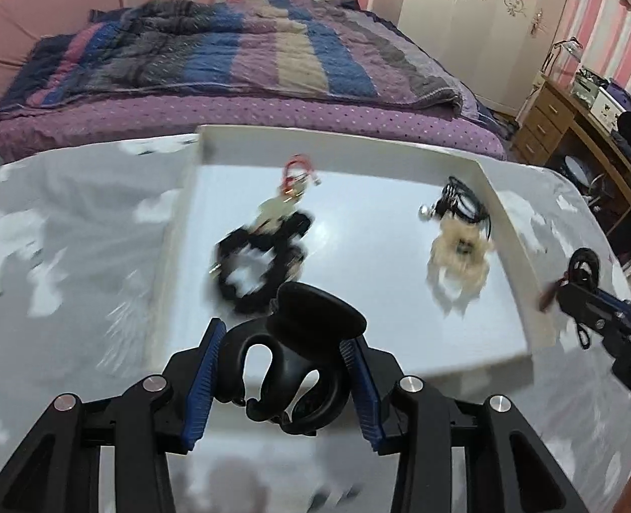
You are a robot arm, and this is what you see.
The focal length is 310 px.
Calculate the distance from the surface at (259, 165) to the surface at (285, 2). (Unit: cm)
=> Best guess: 225.5 cm.
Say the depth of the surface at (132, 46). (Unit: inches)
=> Approximately 38.6 in.
